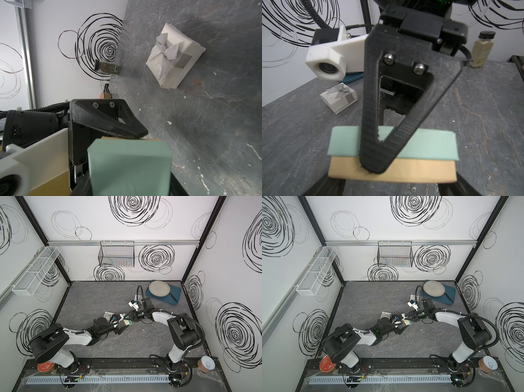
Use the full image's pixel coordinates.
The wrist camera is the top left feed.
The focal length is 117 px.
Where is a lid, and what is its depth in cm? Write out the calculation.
Pixel: (129, 171)
Endpoints: (89, 173), (170, 173)
Size in pixels = 170 - 89 = 81 px
Physical size ≈ 4.8 cm
Depth = focal length * physical size / size in pixels = 117 * 4.8 / 81 = 6.9 cm
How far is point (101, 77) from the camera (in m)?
0.70
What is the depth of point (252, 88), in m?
0.12
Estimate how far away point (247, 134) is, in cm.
12.3
